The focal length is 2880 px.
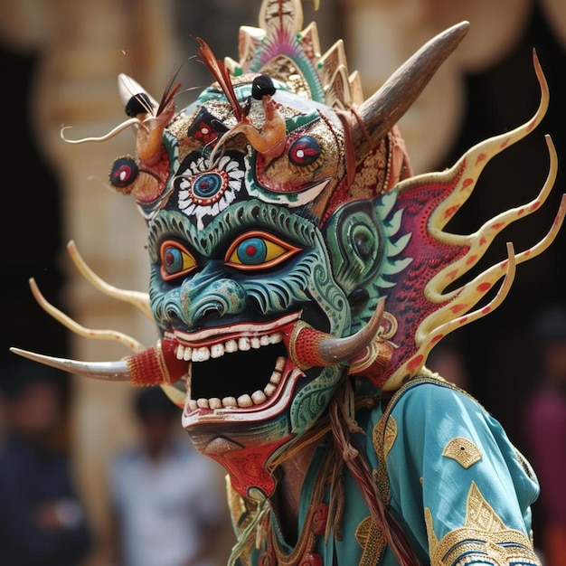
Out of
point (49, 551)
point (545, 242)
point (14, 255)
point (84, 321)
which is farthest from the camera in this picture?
point (14, 255)

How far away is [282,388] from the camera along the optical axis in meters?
5.53

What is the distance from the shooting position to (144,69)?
48.7ft

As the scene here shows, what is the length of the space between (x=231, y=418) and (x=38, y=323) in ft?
44.8

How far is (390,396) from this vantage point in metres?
5.71

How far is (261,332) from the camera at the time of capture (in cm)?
550

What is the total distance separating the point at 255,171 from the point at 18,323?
44.7 feet

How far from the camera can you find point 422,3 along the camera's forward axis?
14203 millimetres

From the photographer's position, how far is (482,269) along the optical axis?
1642 cm

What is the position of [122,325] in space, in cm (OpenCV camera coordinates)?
(-80, 21, 1430)

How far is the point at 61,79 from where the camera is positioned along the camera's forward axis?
15.0 meters

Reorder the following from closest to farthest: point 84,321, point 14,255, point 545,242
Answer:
point 545,242 < point 84,321 < point 14,255

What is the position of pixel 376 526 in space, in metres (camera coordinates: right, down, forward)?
(0.18, 0.47, 5.58)

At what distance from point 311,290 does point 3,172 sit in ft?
41.9

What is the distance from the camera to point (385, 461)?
18.1 feet

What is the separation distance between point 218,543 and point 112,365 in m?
5.75

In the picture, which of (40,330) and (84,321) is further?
(40,330)

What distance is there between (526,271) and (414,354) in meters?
12.2

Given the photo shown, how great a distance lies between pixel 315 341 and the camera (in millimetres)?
5469

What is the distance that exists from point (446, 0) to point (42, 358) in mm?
8825

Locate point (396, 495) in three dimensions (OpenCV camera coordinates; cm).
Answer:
(22, 40, 548)

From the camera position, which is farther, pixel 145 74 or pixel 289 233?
pixel 145 74

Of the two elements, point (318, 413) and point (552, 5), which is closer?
point (318, 413)
